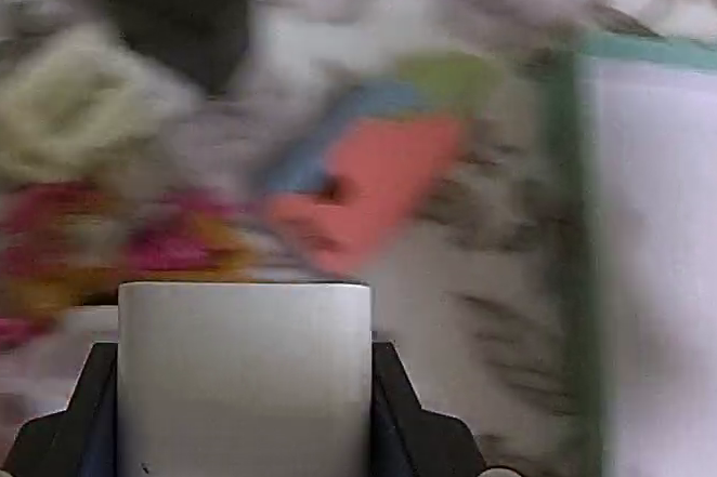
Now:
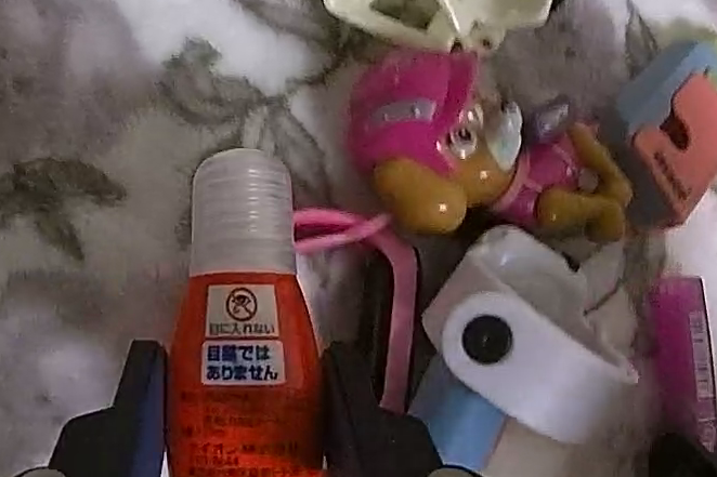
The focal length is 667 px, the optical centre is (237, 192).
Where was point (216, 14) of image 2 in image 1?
out of view
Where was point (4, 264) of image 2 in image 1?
out of view
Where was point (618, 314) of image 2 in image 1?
hidden
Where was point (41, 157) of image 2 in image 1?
out of view
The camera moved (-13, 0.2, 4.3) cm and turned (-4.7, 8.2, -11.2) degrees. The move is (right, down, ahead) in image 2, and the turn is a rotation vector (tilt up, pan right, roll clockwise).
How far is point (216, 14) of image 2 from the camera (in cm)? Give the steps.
Same point in image 1: out of view, so can't triangulate
Depth by eye ≈ 16.8 cm
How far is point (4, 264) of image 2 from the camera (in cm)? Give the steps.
Same point in image 1: out of view, so can't triangulate
Depth by eye ≈ 14.3 cm
